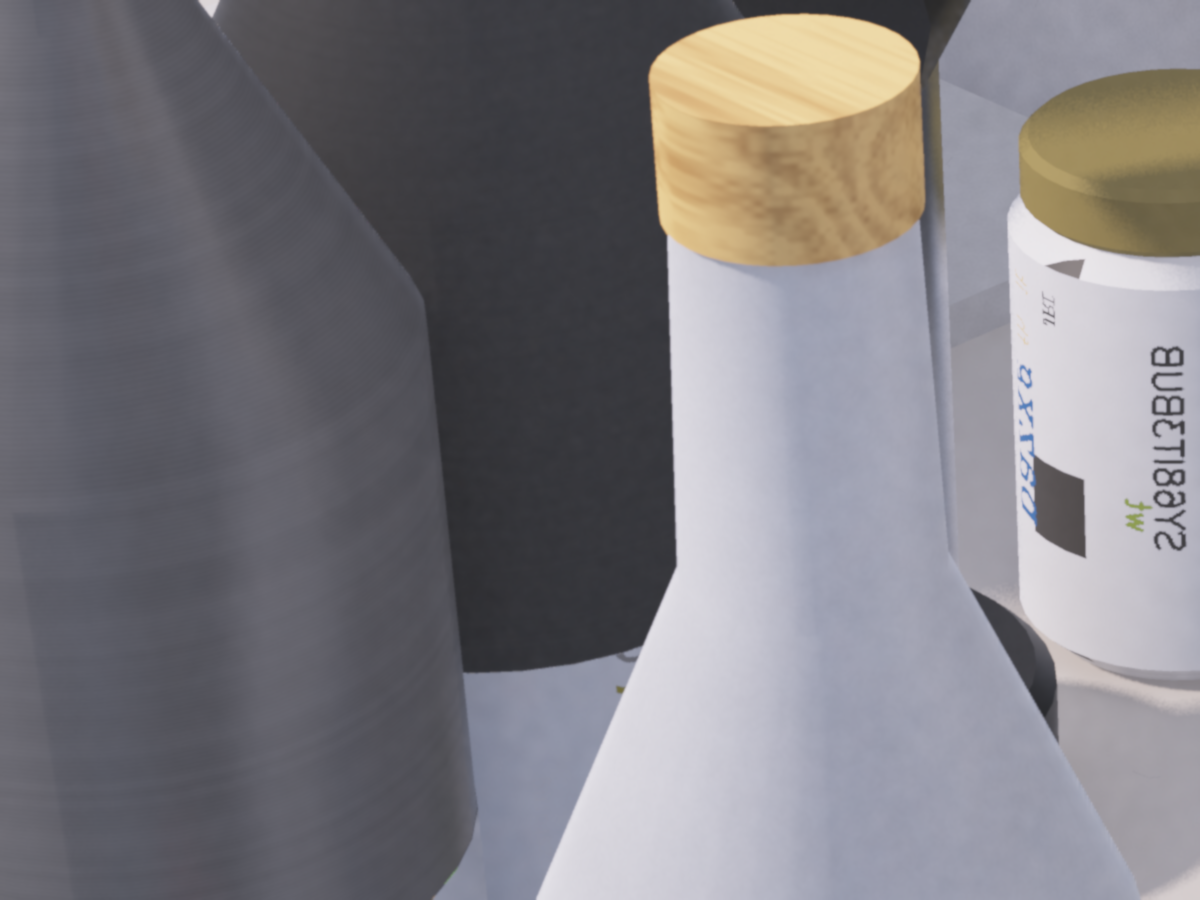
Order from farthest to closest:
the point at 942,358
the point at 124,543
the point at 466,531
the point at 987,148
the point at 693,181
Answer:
1. the point at 987,148
2. the point at 942,358
3. the point at 466,531
4. the point at 124,543
5. the point at 693,181

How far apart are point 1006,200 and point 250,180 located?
0.571 meters

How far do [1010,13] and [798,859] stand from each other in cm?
66.6

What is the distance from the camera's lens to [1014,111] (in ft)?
3.839

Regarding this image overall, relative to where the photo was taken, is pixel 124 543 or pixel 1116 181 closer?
pixel 124 543

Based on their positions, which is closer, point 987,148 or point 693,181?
point 693,181

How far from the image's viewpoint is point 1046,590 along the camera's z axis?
0.945 m

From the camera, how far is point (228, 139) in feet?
1.877

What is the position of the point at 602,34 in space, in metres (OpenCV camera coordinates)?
(0.000, -0.059, 0.637)

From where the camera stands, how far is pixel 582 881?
0.537 m

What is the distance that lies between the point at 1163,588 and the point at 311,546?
15.00 inches

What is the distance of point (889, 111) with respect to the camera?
48.8cm

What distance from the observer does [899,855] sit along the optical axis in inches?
20.33

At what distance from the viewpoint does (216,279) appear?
567mm

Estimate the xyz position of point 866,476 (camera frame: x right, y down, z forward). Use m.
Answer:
(0.030, 0.003, 0.506)

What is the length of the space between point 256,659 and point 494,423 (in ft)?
0.267

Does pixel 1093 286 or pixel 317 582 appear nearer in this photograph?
pixel 317 582

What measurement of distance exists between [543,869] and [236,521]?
13.4 centimetres

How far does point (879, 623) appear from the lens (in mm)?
514

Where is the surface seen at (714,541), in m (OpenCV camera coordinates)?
(0.013, 0.010, 0.513)

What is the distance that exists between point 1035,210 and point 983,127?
258 mm

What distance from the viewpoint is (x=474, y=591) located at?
662 millimetres

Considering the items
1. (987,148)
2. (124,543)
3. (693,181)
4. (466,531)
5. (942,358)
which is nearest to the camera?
(693,181)
